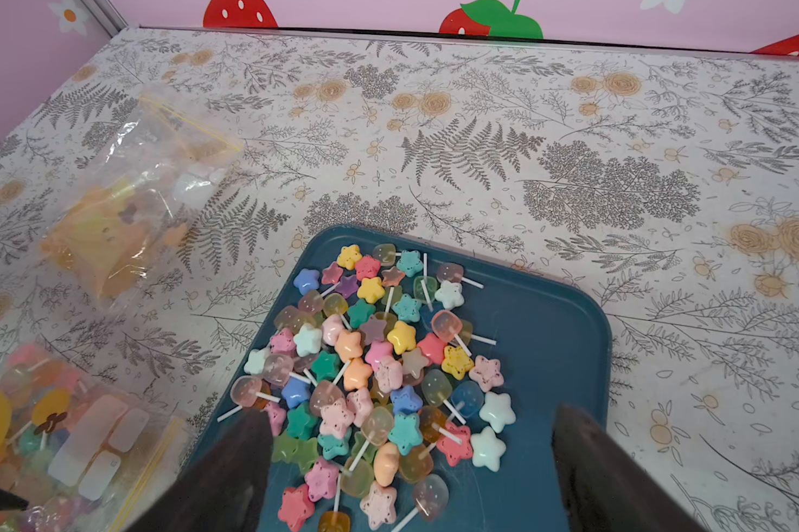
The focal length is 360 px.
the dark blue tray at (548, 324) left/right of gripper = right
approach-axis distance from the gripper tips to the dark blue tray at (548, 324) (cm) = 17
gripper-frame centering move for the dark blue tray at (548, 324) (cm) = 11 to the right, 11 down
